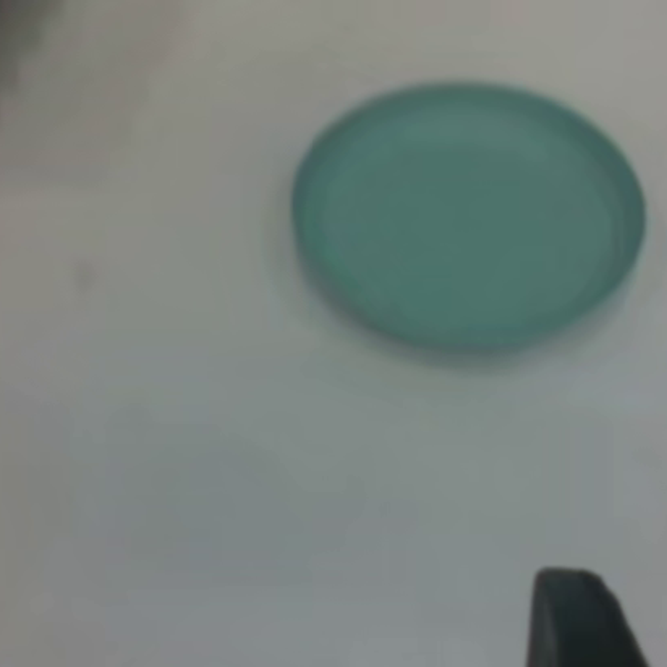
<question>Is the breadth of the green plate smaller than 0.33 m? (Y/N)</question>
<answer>Y</answer>
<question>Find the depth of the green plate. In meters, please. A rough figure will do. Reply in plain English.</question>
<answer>The green plate appears at a camera distance of 0.58 m.</answer>
